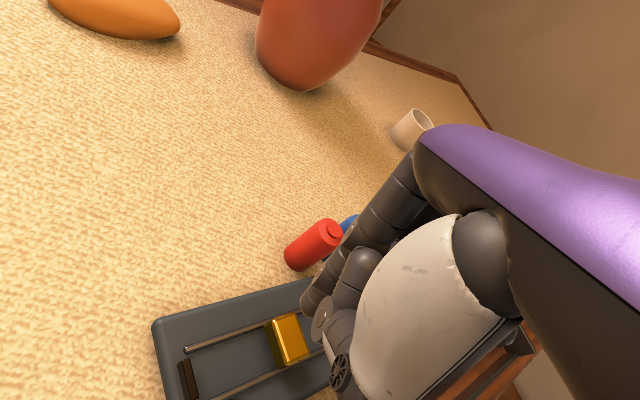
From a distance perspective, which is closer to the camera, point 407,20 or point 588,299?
point 588,299

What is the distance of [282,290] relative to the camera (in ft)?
1.426

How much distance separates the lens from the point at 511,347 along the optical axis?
64.5 centimetres

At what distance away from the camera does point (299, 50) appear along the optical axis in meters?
0.623

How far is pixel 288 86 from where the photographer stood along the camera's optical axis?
710 mm

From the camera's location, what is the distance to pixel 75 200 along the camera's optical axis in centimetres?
37.5

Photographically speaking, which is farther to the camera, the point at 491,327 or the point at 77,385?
the point at 77,385

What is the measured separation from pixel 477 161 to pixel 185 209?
1.254ft

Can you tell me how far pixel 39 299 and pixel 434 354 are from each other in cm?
35.0

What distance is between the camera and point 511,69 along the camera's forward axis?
179.9cm

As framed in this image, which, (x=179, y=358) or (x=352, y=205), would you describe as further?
(x=352, y=205)

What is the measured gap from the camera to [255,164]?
21.81 inches

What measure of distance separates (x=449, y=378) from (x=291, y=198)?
445mm

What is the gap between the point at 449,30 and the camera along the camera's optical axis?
202.7 centimetres

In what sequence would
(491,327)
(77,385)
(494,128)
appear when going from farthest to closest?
1. (494,128)
2. (77,385)
3. (491,327)

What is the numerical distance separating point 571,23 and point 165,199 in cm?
195.1

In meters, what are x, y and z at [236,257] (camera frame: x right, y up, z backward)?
(-0.107, -0.074, -0.451)

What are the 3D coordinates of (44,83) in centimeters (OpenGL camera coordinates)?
(-33.0, 14.0, -42.2)

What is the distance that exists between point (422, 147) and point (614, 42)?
74.32 inches

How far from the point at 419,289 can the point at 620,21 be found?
1991 millimetres

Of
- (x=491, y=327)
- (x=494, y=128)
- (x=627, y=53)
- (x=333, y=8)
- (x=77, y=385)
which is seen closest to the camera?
(x=491, y=327)

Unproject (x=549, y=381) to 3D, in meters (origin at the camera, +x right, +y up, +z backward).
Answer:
(1.144, -0.905, -1.753)

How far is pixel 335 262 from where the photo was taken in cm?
25.2
